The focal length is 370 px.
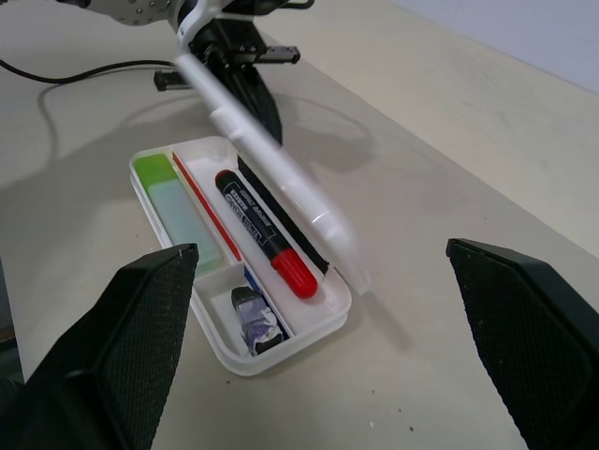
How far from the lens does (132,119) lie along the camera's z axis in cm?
37.0

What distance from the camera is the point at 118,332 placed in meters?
0.060

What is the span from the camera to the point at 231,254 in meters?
0.266

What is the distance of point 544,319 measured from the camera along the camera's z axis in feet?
0.211

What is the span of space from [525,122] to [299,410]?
49.3 centimetres

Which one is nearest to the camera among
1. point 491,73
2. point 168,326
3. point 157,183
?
point 168,326

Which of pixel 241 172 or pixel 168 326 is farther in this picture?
pixel 241 172

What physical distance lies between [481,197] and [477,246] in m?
0.301

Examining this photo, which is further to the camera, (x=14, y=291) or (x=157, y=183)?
(x=157, y=183)

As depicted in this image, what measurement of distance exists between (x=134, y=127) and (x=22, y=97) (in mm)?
125

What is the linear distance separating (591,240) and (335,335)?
27.0cm

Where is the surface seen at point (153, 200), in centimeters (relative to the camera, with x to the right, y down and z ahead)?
(-10.9, -1.8, 28.2)

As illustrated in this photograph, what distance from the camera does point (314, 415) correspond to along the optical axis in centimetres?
19.4

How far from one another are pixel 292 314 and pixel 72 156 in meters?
0.243

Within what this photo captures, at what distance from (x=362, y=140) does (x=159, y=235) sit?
234mm

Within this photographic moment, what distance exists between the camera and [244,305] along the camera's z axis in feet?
0.737

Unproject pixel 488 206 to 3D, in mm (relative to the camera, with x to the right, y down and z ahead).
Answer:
(183, -16, 346)

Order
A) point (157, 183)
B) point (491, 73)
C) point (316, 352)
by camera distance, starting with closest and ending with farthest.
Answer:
point (316, 352)
point (157, 183)
point (491, 73)

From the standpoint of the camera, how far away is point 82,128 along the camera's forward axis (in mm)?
350

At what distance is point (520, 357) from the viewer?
0.230 ft

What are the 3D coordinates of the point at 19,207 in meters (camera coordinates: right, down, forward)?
(-0.207, -0.012, 0.272)

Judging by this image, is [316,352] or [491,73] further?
[491,73]

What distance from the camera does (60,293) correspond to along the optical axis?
0.228 meters
